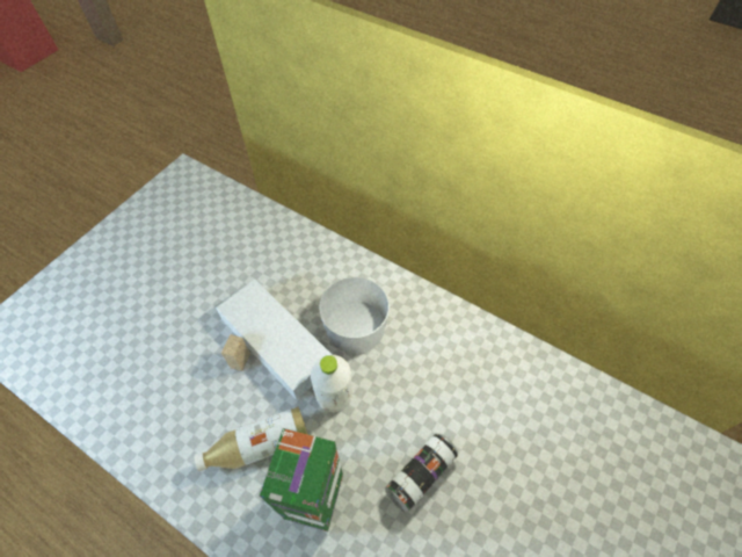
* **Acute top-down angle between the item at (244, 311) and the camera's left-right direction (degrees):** 46
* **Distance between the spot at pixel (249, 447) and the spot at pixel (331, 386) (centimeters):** 17.0
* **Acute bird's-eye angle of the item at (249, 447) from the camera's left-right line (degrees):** 21
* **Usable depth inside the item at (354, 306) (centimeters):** 8.3
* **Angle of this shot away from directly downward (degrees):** 33
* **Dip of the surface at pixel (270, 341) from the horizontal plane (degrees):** 0
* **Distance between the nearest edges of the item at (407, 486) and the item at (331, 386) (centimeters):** 15.3
